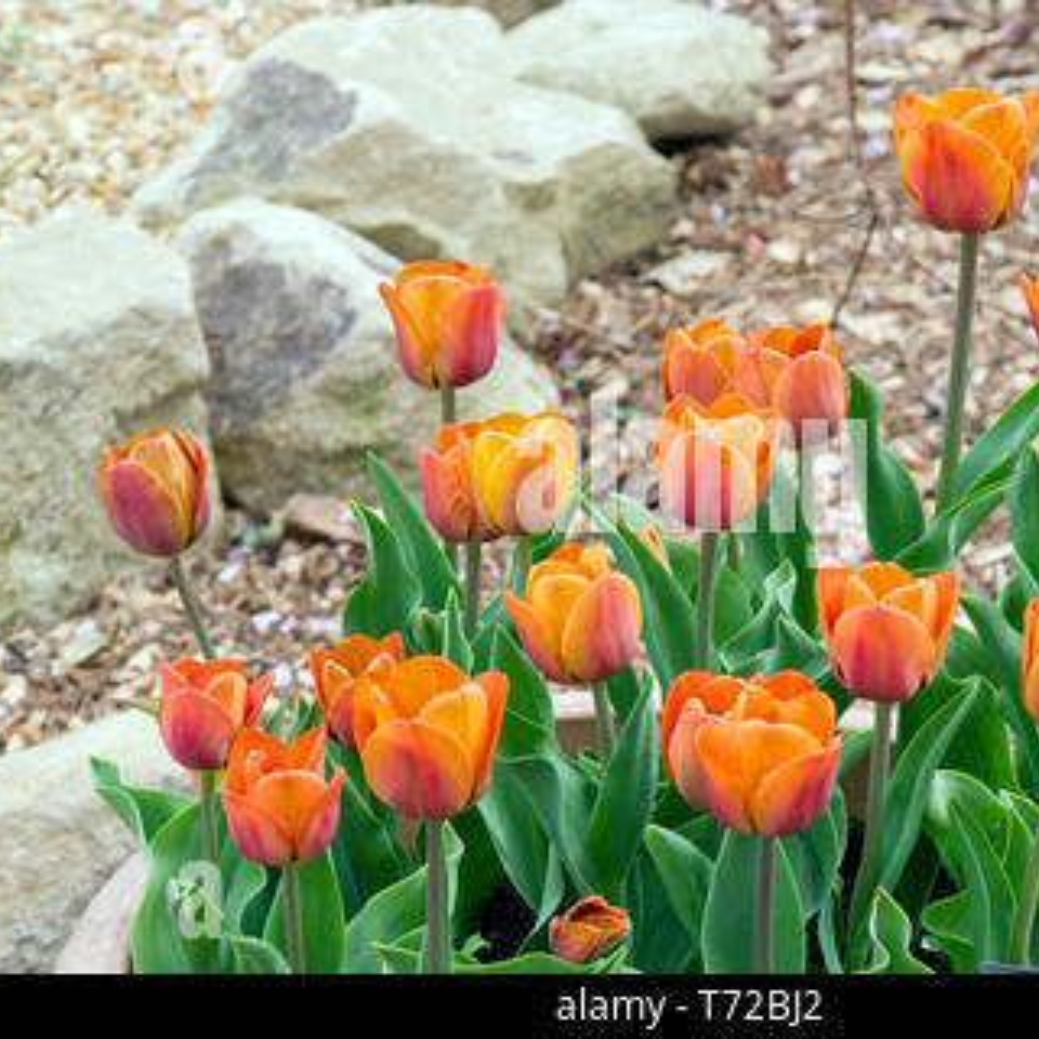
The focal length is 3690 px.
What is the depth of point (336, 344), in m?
2.70
